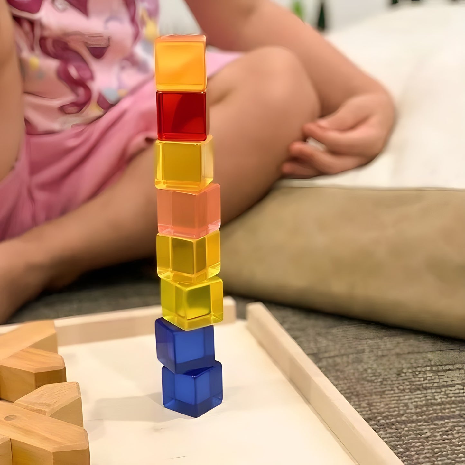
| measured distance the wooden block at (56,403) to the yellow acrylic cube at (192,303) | 86mm |
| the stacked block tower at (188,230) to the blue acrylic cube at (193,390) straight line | 89mm |
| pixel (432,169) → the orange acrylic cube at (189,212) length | 283mm |
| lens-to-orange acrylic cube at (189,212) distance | 429mm |
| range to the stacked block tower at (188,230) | 432mm |
